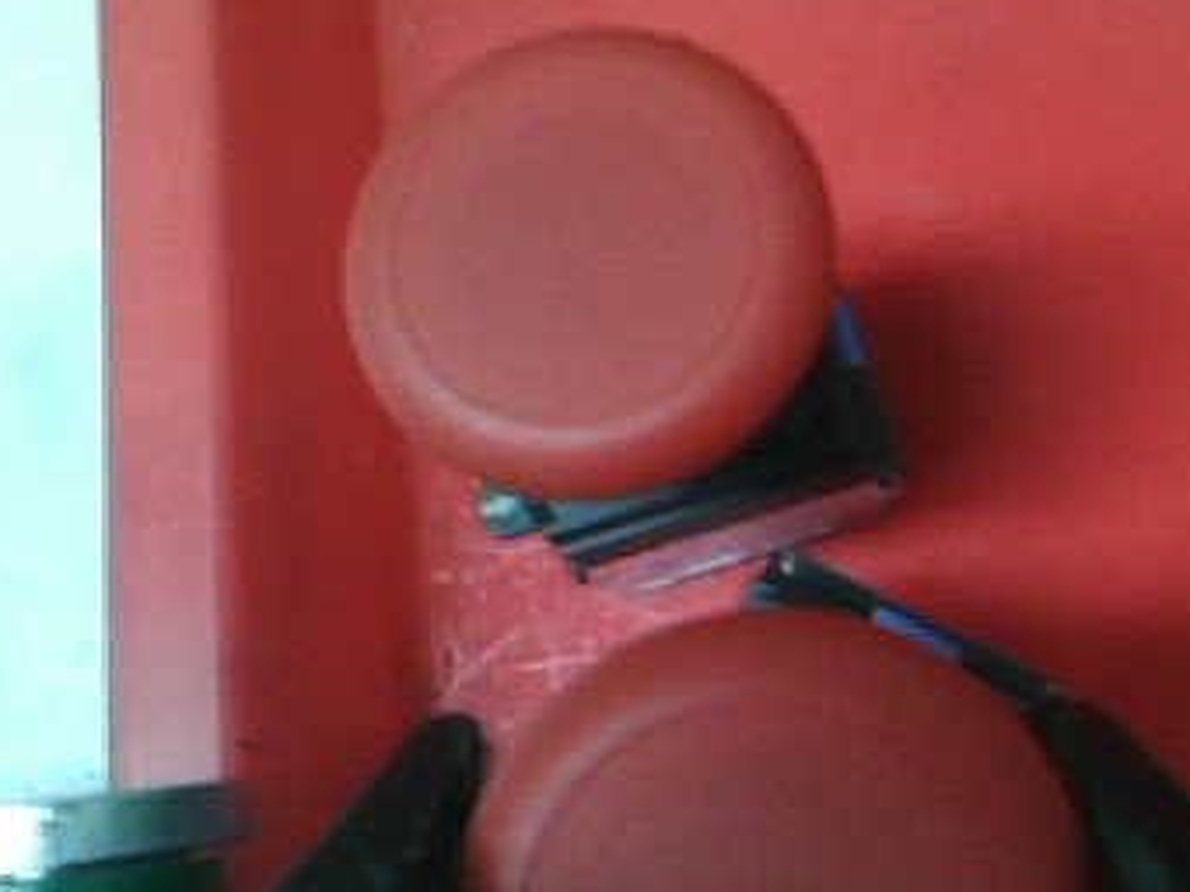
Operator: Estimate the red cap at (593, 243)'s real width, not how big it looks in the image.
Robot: Roughly 1.5 in
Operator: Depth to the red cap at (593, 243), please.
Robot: Roughly 5.3 in
